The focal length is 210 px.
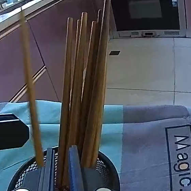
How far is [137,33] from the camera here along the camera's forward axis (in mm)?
2370

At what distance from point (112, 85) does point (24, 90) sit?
826 mm

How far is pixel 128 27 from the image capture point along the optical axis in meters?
2.360

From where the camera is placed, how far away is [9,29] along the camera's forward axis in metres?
0.946

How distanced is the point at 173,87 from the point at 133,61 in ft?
1.793

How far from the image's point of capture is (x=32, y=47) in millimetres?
1122

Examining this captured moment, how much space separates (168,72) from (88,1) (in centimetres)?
105.5

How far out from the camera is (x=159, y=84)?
5.278 ft

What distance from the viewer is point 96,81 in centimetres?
15.6

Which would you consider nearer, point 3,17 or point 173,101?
point 3,17

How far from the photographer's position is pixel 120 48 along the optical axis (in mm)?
2264

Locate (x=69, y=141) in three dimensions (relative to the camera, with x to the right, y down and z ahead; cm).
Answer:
(-2.0, 3.5, 15.8)

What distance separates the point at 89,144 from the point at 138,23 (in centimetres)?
235.3

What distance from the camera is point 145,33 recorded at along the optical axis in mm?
2336

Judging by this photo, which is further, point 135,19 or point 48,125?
point 135,19

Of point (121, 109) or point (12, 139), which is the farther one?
point (121, 109)

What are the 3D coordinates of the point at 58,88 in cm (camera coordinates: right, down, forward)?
(-26.6, -4.8, 148.0)

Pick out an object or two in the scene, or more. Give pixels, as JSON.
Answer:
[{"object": "black mesh cup", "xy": [109, 173]}]
